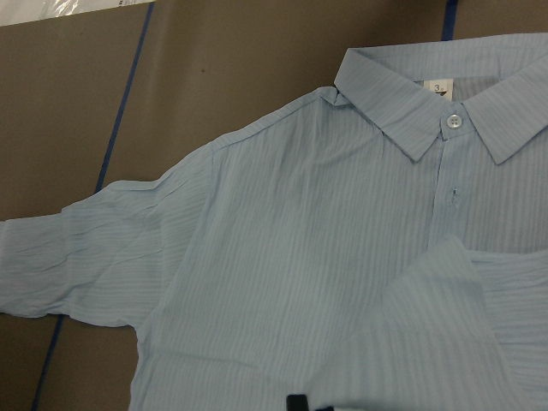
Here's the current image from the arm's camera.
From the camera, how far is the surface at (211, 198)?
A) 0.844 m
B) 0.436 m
B
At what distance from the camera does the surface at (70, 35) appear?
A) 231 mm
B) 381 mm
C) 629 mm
C
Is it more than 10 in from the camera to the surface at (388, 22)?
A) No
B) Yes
B
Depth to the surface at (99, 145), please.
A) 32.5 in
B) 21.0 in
B
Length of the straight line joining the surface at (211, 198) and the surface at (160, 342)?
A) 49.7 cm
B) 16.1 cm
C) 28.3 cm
B
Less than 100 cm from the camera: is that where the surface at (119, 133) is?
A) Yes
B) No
A
